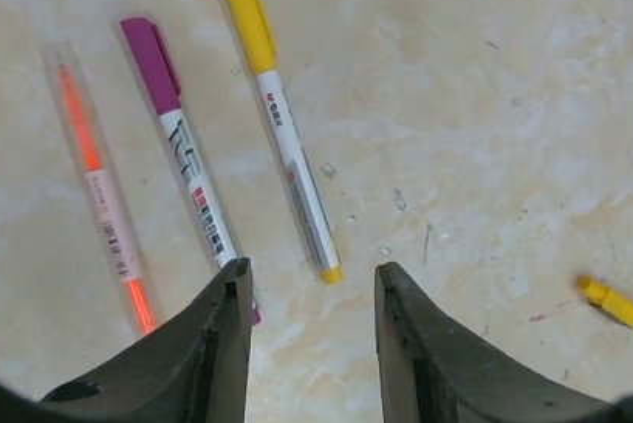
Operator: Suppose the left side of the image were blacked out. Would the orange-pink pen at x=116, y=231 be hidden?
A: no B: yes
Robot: B: yes
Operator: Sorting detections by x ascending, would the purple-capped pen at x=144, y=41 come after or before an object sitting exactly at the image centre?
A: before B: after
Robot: A: before
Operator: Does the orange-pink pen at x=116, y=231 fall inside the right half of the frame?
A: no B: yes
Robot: A: no
